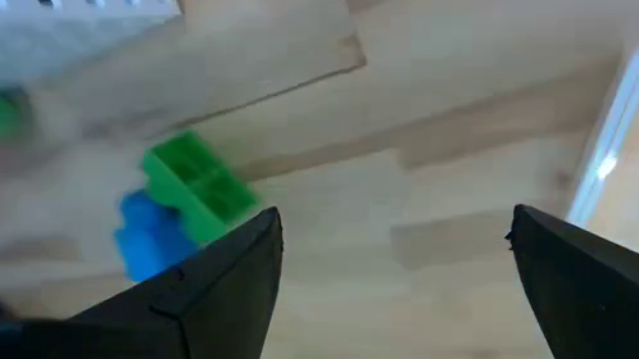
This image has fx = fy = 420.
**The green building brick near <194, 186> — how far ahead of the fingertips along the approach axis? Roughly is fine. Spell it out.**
Twelve centimetres.

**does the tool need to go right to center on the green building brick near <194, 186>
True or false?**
False.

